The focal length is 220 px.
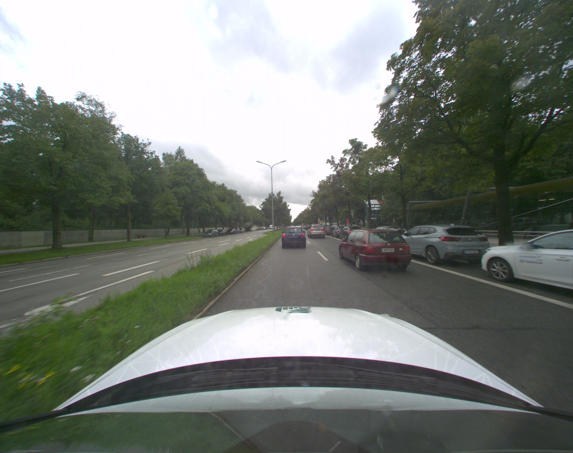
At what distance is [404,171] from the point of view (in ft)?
51.7

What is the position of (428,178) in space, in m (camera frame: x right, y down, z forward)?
(8.42, -2.80, 12.70)

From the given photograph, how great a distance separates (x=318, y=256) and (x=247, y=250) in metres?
3.46

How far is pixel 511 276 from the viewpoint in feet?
17.7

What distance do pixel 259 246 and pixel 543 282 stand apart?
33.8 feet

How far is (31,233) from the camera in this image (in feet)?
83.4

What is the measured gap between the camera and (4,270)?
1051 centimetres

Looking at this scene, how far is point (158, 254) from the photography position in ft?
46.6

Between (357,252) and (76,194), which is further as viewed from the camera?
(76,194)

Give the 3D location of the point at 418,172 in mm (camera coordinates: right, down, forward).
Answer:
(10043, -4035, 16320)

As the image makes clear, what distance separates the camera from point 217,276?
4854 mm

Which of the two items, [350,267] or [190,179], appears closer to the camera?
[350,267]

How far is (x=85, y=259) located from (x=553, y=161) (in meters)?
46.1

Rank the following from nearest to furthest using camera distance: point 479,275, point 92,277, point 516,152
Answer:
point 479,275, point 92,277, point 516,152

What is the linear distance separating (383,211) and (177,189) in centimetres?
3843

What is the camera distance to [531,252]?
4970mm

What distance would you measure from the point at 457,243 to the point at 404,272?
2527mm

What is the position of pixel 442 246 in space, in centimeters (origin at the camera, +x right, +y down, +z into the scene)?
(564, 72, 777)

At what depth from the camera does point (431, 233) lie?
8.46m

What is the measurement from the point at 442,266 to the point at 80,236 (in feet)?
138

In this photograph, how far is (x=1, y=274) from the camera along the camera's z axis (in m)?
9.35

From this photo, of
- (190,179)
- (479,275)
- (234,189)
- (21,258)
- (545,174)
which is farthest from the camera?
(234,189)

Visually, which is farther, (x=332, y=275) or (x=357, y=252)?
(x=357, y=252)
